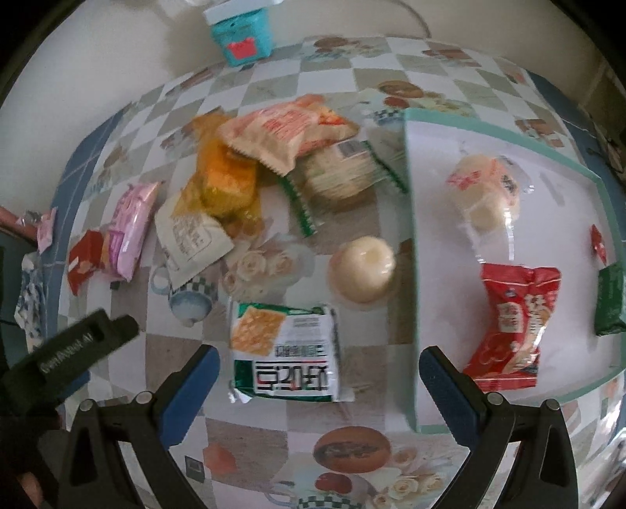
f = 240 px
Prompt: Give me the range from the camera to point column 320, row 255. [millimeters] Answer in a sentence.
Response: Point column 320, row 255 lies at roughly 165 mm from the camera.

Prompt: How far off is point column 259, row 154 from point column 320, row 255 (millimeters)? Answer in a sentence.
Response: Going straight from point column 320, row 255 to point column 259, row 154 covers 80 mm.

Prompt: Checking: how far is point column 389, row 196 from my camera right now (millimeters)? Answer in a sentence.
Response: From the lens, point column 389, row 196 is about 168 mm away.

